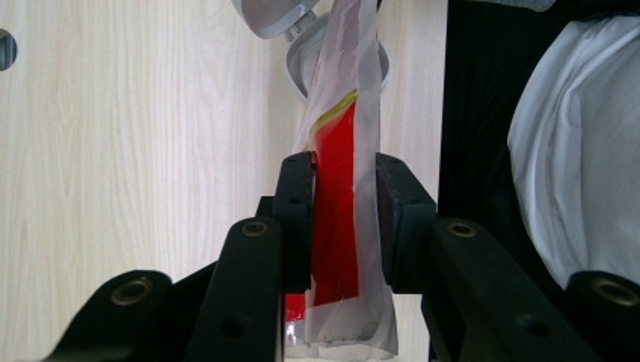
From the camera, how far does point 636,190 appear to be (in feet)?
0.910

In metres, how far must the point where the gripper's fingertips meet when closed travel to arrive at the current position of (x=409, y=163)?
0.257

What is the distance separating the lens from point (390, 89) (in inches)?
13.81

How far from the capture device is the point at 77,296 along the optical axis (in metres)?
0.391

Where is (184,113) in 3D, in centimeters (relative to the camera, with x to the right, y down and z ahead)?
(-15.2, -7.6, 36.9)

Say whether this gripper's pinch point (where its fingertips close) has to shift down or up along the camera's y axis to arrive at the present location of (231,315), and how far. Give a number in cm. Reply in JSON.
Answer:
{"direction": "down", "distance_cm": 2.0}

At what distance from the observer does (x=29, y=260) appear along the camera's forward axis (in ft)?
1.290

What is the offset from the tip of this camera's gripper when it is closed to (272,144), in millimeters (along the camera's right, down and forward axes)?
(-62, -43, 252)

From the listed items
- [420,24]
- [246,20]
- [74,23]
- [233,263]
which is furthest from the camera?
[74,23]

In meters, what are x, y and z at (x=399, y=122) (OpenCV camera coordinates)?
(0.085, -0.063, 0.352)

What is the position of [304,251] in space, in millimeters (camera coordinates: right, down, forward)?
(-4, 18, 87)

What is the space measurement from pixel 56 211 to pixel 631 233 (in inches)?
23.46

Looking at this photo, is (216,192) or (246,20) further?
(216,192)

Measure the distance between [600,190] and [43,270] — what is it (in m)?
0.611

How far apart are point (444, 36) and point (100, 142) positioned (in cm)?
40.3

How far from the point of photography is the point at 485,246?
0.232ft

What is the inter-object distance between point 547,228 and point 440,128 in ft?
0.513

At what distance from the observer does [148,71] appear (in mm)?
370

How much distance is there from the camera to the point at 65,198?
1.265ft

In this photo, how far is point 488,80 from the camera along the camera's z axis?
410 mm

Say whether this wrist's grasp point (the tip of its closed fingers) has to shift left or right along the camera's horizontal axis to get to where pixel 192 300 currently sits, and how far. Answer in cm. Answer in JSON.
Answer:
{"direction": "left", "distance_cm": 3.7}

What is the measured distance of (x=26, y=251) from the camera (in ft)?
1.289

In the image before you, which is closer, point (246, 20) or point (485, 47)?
point (246, 20)

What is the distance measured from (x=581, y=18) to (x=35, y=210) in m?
0.699

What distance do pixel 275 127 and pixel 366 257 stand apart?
287 mm

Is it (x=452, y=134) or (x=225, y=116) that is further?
(x=452, y=134)

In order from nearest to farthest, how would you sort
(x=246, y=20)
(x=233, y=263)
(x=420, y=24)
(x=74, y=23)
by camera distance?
(x=233, y=263) → (x=246, y=20) → (x=420, y=24) → (x=74, y=23)
